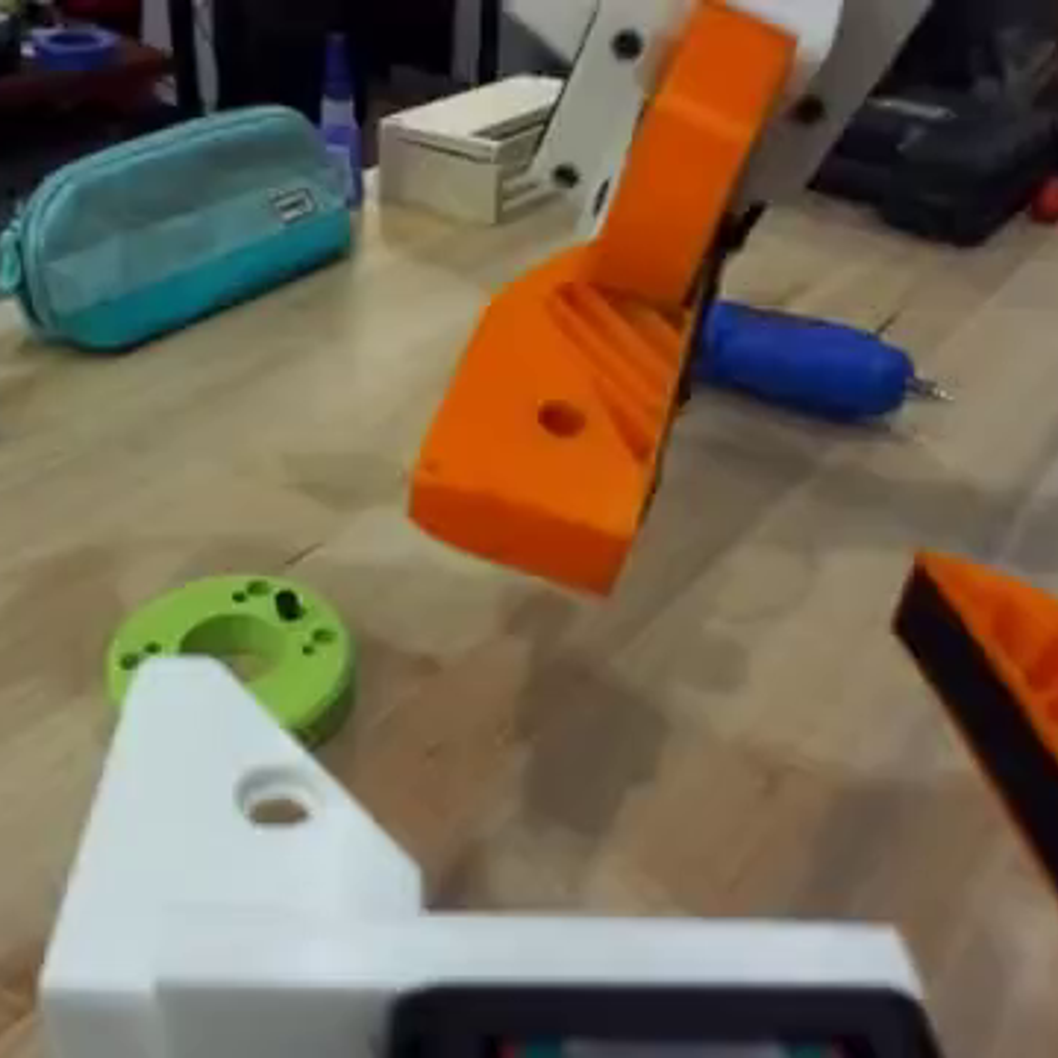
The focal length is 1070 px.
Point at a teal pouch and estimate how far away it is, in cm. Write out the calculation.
Pixel: (177, 216)
Edge pixels: (135, 138), (210, 313)
Span in the image = √((210 − 135)² + (313 − 138)²) = 190 px
Actual span ≈ 10.5 cm
Depth = focal length × actual span / span in the image = 1070 × 10.5 / 190 = 59.1 cm
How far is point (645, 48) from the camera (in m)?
0.266
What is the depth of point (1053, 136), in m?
0.801
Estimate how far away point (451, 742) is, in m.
0.382
